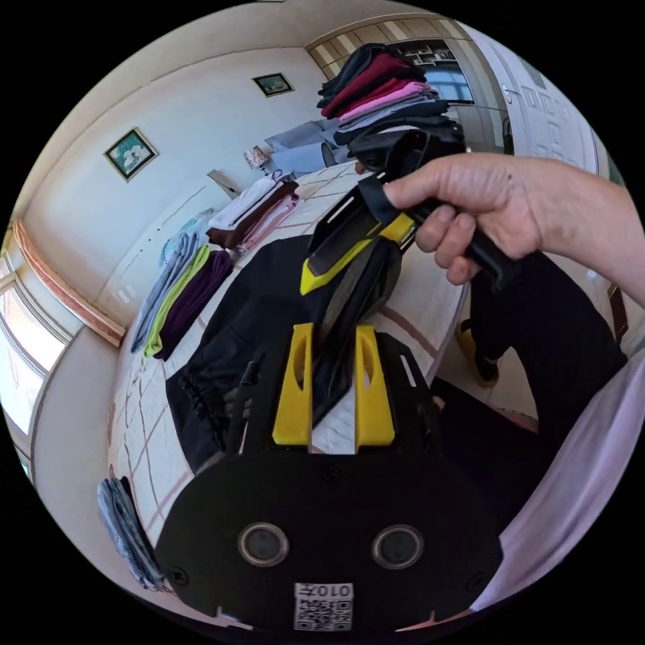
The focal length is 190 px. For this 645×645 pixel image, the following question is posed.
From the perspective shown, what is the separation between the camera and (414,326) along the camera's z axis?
321 mm

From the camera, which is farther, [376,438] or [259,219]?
[259,219]

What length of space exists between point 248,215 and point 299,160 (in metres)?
2.410

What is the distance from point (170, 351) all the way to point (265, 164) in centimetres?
333.3

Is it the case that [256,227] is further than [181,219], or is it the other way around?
[181,219]

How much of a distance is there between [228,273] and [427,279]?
2.380 feet

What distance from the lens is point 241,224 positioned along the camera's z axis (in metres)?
0.653

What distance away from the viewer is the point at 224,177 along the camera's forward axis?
214.0 cm

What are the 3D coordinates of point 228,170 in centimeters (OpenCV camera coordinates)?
(-155.1, -250.3, 212.3)

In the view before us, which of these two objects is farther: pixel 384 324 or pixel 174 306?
pixel 174 306

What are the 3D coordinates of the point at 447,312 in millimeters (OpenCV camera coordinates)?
(246, -32, 335)

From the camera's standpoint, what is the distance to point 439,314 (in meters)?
0.332

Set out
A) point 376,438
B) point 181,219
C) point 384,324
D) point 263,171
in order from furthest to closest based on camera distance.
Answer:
point 263,171 → point 181,219 → point 384,324 → point 376,438

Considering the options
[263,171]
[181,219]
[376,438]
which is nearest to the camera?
[376,438]

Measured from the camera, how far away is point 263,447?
58 mm

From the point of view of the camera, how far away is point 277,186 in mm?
684

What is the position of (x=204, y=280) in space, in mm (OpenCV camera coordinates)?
(-481, -188, 642)

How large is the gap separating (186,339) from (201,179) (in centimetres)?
296.9

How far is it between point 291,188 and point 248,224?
0.910 feet

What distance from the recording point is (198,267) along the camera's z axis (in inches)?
24.17

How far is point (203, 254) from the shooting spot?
61.9cm

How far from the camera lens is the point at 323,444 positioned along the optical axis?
0.864 feet

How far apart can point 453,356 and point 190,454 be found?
4.119 ft
